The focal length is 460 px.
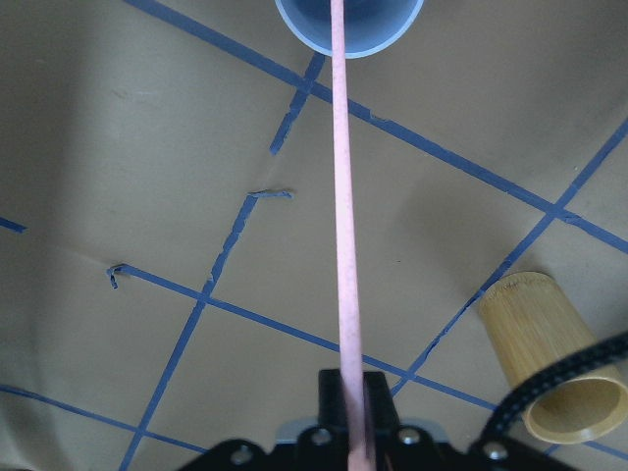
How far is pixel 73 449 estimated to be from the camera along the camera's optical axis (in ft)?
1.963

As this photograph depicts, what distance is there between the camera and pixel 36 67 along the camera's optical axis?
1.144 ft

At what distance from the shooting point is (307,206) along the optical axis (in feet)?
1.335

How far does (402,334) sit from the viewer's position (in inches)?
19.03

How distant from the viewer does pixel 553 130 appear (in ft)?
1.203

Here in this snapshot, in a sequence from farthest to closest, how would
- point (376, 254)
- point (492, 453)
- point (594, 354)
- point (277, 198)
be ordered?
point (376, 254)
point (277, 198)
point (594, 354)
point (492, 453)

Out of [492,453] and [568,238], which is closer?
[492,453]

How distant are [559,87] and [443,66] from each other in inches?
3.66

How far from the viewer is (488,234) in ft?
1.371

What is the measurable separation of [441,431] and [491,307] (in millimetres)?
206

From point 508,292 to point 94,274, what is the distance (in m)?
0.400

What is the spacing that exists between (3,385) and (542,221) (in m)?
0.616

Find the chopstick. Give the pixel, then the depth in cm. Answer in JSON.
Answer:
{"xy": [343, 216], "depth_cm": 18.3}

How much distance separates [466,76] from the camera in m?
0.346

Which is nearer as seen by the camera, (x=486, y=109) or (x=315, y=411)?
(x=486, y=109)

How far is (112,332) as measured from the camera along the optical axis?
489mm

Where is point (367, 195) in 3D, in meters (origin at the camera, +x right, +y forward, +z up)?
(0.045, 0.400, 0.035)

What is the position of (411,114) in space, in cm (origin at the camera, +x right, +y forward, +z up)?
(7.6, 36.2, 9.6)

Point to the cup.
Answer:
[347, 25]
